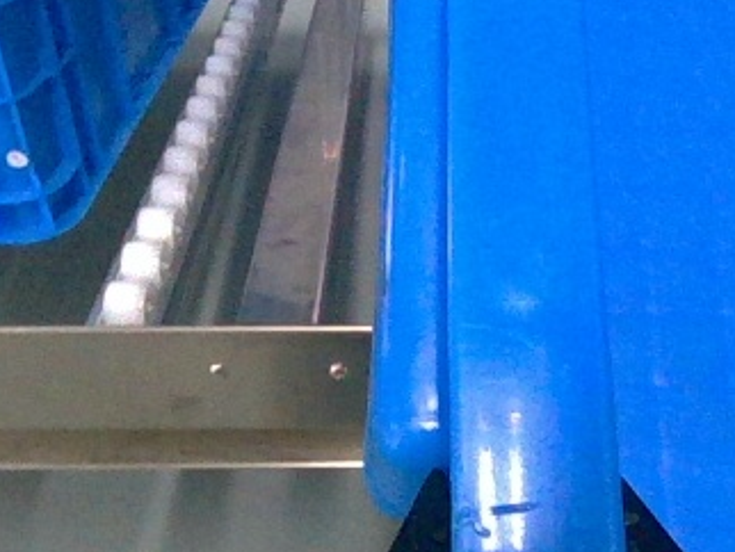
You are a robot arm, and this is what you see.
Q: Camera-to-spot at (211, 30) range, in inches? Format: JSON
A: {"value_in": 34.2}
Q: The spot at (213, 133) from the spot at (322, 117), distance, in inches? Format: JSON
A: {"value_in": 3.7}
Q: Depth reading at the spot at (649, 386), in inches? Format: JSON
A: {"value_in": 9.5}
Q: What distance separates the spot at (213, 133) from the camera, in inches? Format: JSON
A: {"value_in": 25.8}
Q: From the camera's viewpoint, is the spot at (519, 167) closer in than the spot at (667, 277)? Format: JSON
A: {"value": true}
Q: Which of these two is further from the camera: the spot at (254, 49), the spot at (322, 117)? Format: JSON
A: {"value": "spot at (254, 49)"}
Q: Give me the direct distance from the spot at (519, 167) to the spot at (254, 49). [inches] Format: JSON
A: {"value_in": 28.3}
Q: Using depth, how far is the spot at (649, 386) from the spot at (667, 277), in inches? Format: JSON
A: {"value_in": 1.4}
